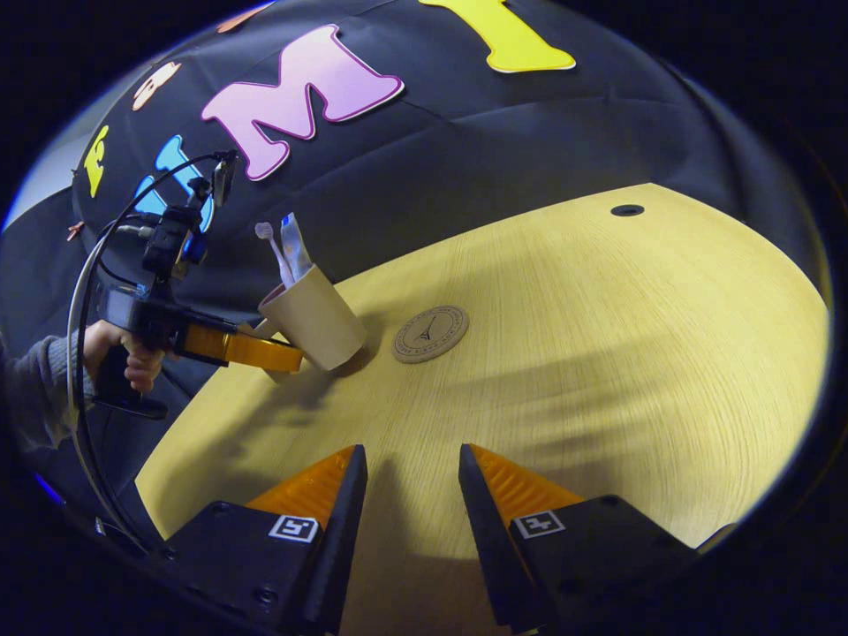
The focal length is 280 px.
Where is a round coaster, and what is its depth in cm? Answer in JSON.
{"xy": [430, 334], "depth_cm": 30.7}
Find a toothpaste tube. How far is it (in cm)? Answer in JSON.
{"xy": [297, 257], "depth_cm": 26.1}
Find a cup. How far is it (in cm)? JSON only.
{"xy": [305, 310], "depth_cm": 26.3}
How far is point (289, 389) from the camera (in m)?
0.373
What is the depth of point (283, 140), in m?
0.386
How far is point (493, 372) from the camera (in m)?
0.218
